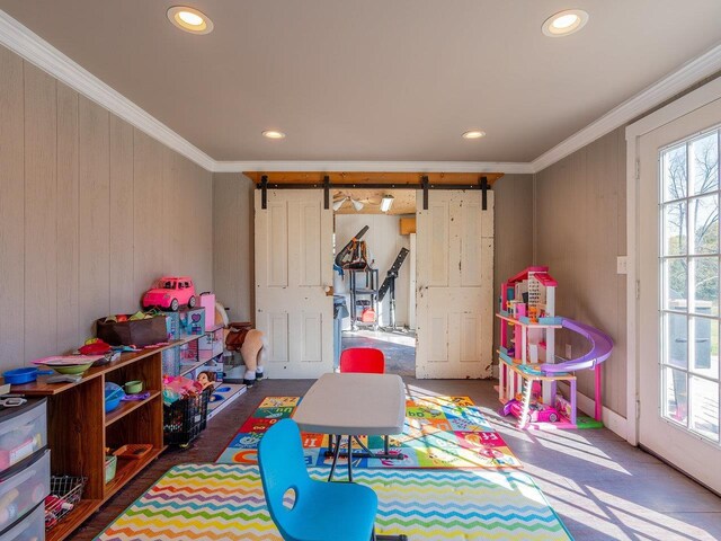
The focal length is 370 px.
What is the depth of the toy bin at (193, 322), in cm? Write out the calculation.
Edges: (192, 308), (192, 335)
True span ≈ 23.4 cm
Span in pixels = 335 - 308 = 27 px
Distance = focal length · true span / span in pixels = 370 · 23.4 / 27 = 320.7 cm
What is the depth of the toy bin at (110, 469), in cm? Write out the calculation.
Edges: (109, 455), (108, 482)
True span ≈ 16.4 cm
Span in pixels = √((109 - 108)² + (482 - 455)²) = 27 px
Distance = focal length · true span / span in pixels = 370 · 16.4 / 27 = 224.7 cm
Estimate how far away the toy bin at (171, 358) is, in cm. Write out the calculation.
Edges: (171, 346), (172, 375)
True span ≈ 23.4 cm
Span in pixels = √((172 - 171)² + (375 - 346)²) = 29 px
Distance = focal length · true span / span in pixels = 370 · 23.4 / 29 = 298.6 cm
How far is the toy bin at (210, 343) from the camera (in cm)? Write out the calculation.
Edges: (210, 330), (210, 358)
True span ≈ 27.6 cm
Span in pixels = 358 - 330 = 28 px
Distance = focal length · true span / span in pixels = 370 · 27.6 / 28 = 364.7 cm
